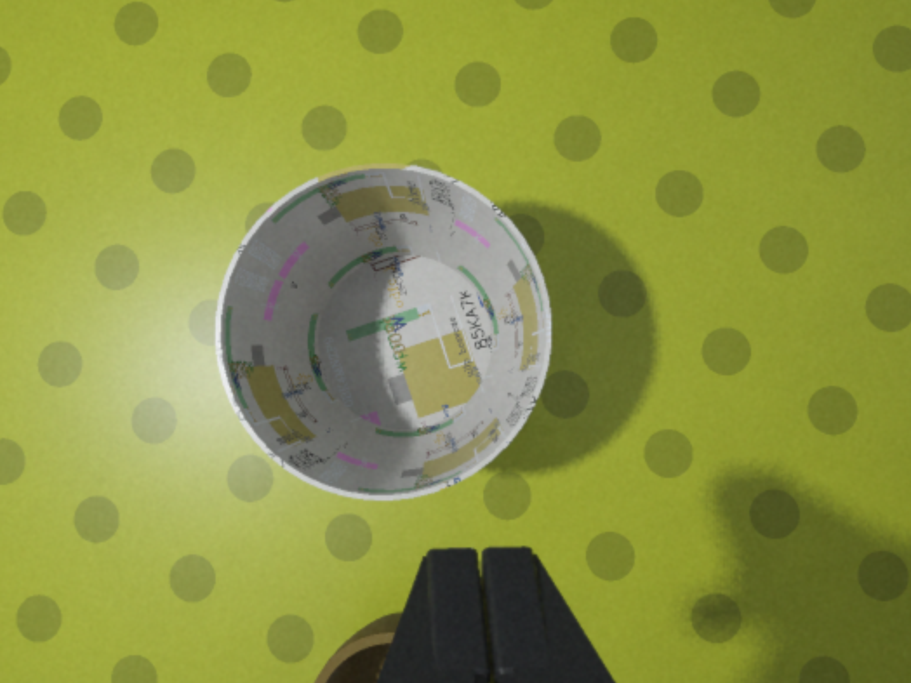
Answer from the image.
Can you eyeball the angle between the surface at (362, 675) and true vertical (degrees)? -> 90
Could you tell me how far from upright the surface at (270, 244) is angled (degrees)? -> 1
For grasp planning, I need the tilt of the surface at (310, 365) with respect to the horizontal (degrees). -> 72
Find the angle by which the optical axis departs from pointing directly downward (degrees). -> 2
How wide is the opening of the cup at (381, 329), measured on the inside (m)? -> 0.091
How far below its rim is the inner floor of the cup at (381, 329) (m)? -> 0.083
